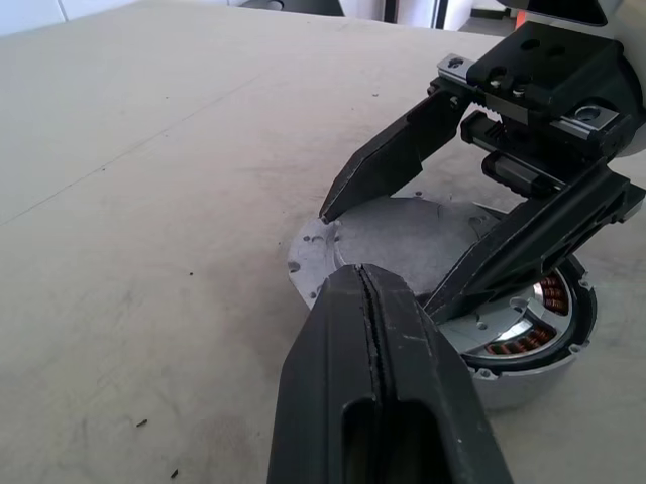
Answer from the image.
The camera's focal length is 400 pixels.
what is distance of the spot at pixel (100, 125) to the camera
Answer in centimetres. 31.5
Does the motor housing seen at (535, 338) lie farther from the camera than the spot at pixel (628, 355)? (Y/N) N
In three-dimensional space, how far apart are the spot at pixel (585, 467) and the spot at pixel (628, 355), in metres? 0.055
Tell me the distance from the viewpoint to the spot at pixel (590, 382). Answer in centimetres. 14.4
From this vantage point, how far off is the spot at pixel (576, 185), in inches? 4.8
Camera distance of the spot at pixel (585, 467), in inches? 4.8
